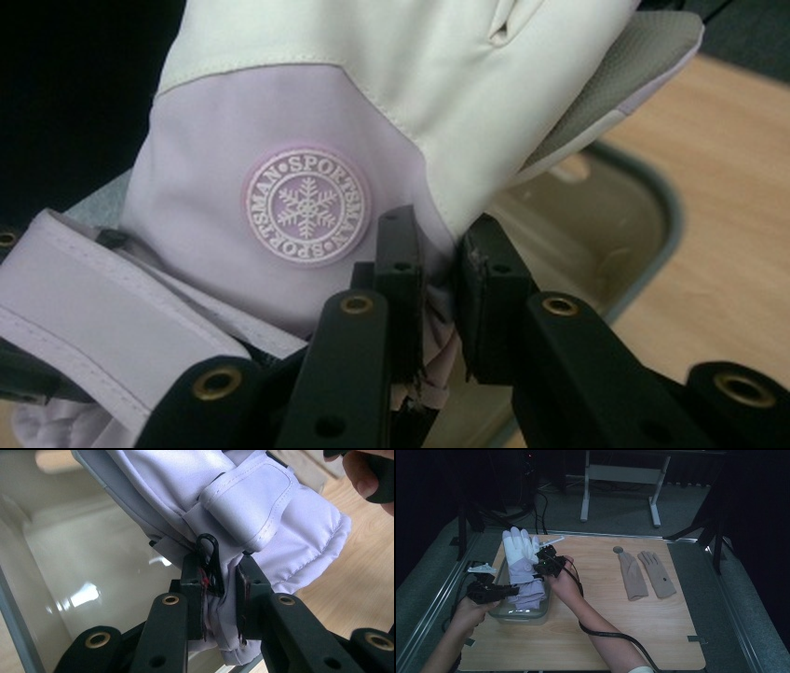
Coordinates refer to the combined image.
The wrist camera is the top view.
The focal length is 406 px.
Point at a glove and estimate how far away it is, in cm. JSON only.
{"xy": [374, 113], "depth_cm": 8.9}
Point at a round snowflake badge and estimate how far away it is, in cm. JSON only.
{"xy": [306, 205], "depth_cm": 9.0}
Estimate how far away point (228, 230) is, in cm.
9.2
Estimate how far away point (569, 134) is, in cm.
9.9
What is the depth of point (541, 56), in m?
0.080
